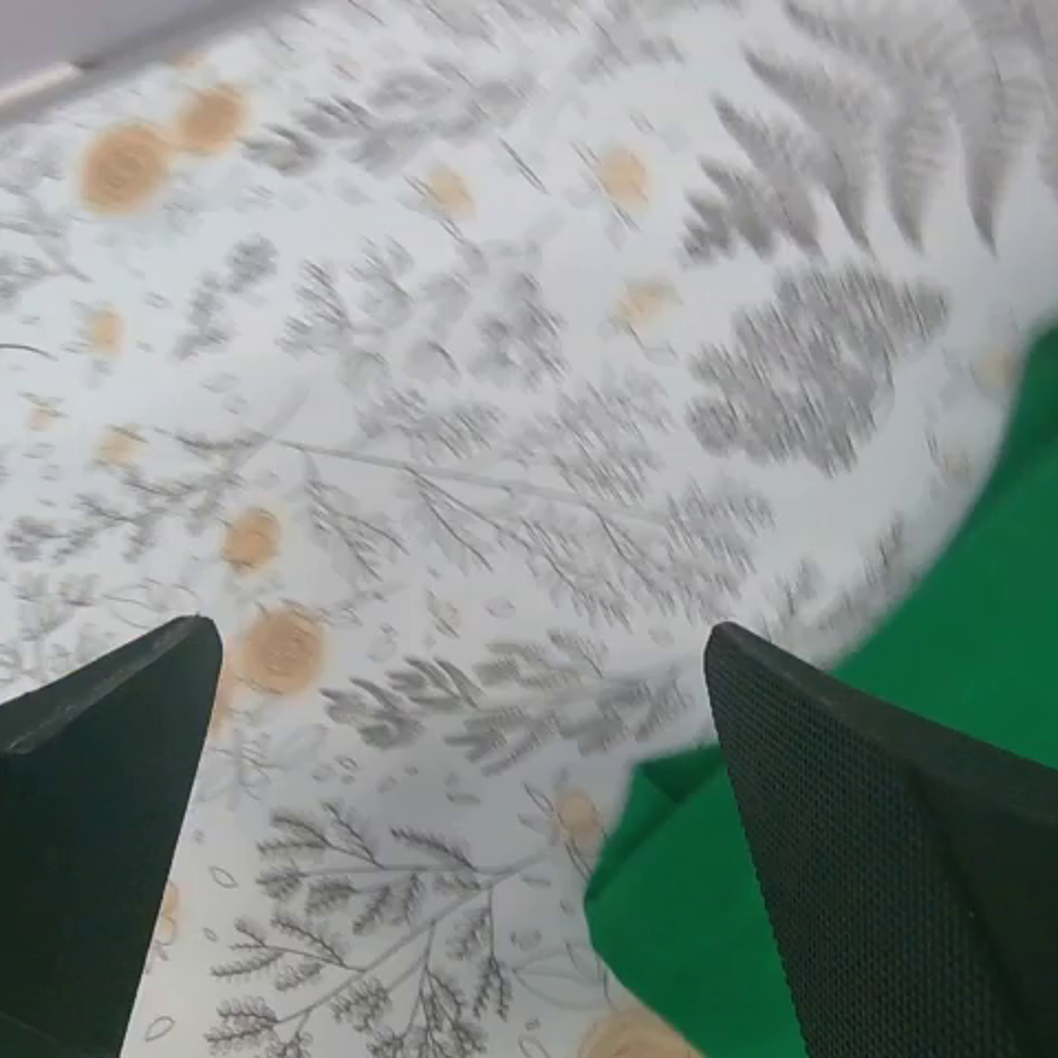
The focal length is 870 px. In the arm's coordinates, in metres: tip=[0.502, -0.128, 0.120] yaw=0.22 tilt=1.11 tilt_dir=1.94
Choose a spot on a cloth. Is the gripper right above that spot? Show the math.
Cloth: pixel (1032, 644)
Going straight down, the gripper lands at: (561, 673)
Offset right in the picture ~ 0.118 m
Offset up in the picture ~ 0.004 m
Picture right, in the arm's axes = (cos(yaw), sin(yaw)) = (cos(0.22), sin(0.22)) = (0.976, 0.218)
Picture up, in the arm's axes = (-sin(yaw), cos(yaw)) = (-0.218, 0.976)
Move = offset right * picture right + offset up * picture up = 0.118 * (0.976, 0.218) + 0.004 * (-0.218, 0.976) = (0.114, 0.030) m
Goal = tip + move = (0.502, -0.128) + (0.114, 0.030) = (0.616, -0.098) m
Length of the move = sqrt(0.114**2 + 0.030**2) = 0.118 m
Lined up (within 0.02 m)? 0.118 >= 0.02, so no
